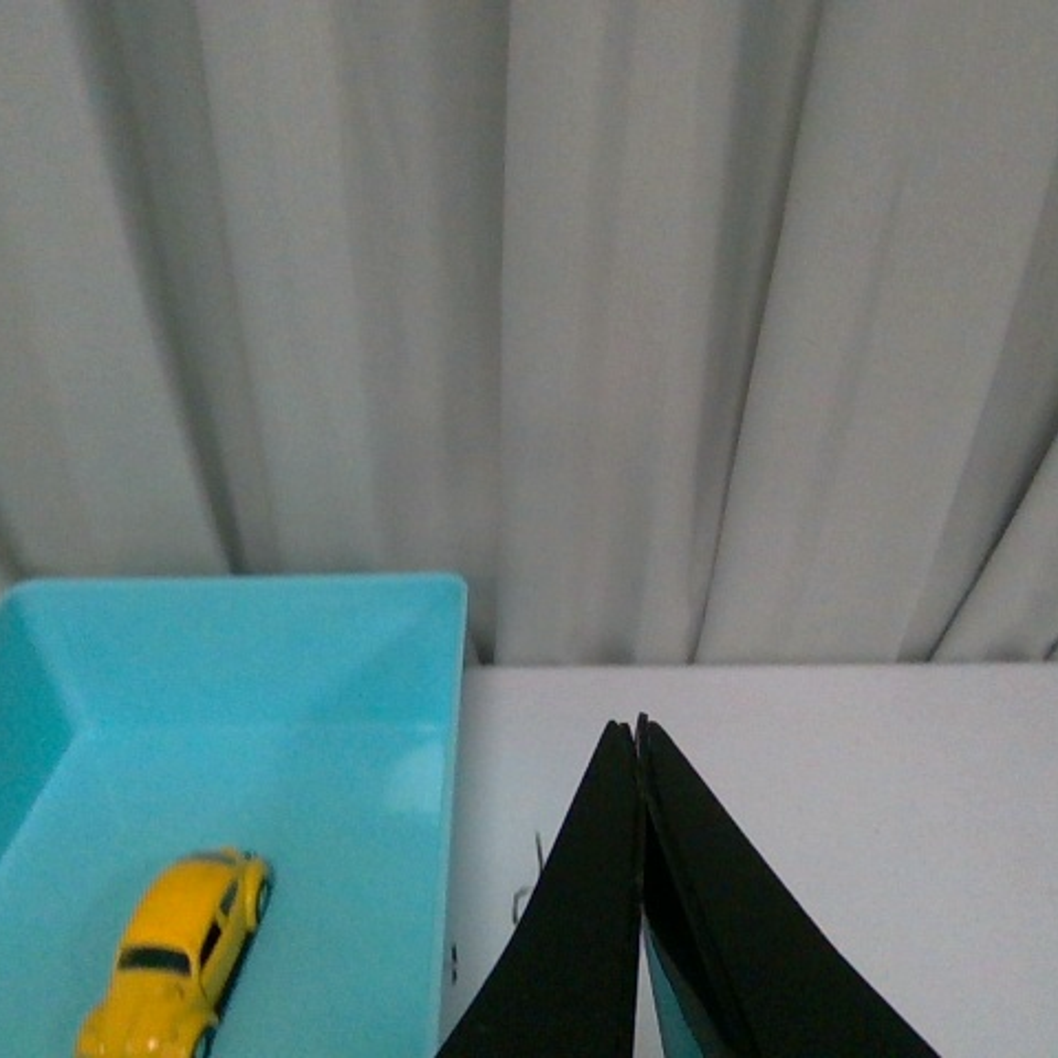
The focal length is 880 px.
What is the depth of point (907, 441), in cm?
45.6
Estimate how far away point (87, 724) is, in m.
0.511
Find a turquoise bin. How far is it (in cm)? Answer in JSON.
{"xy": [120, 726], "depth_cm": 51.5}
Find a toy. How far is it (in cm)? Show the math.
Location: (192, 924)
Endpoints: (122, 938), (228, 980)
Apparent span = √((228 − 122)² + (980 − 938)²) = 114 px
Actual span ≈ 4.8 cm
Depth = focal length × actual span / apparent span = 880 × 4.8 / 114 = 37.1 cm
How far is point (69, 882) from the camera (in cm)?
43.0
